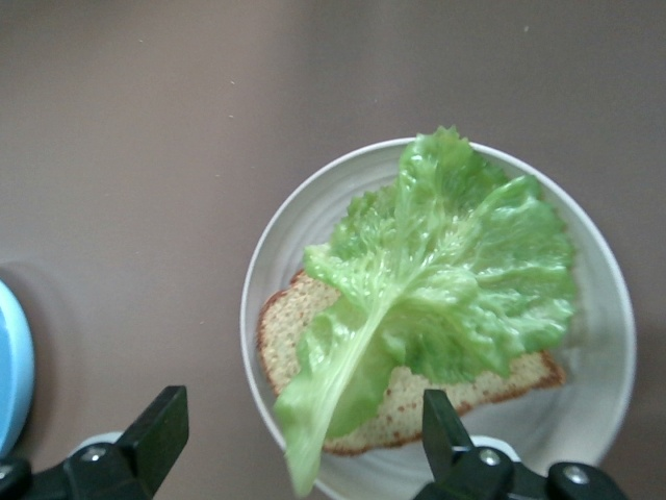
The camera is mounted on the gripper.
Exercise: find the lateral displacement from the fingertips to the plate near 613,302. I need it in centimetres. Roughly is fine. Approximately 13 centimetres to the right.
The leaf near 447,281, relative to the gripper: left side or right side? I'd say right.
Estimate how far from the lens the plate near 613,302 is. I need it in centimetres. Roughly is fine. Looks like 18 centimetres.
